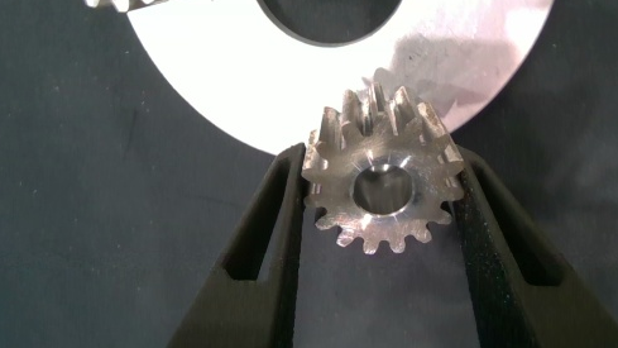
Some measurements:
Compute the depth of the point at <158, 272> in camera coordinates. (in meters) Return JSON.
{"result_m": 0.206}
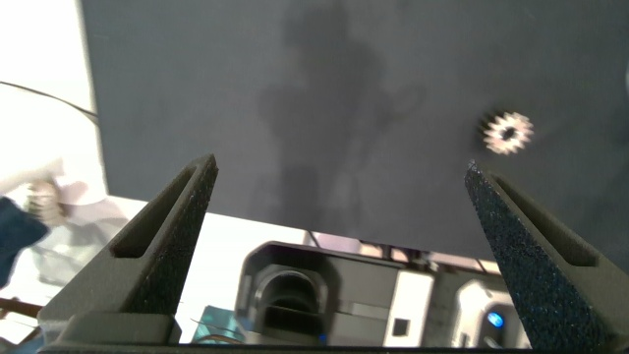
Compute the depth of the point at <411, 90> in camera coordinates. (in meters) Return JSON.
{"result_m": 0.319}
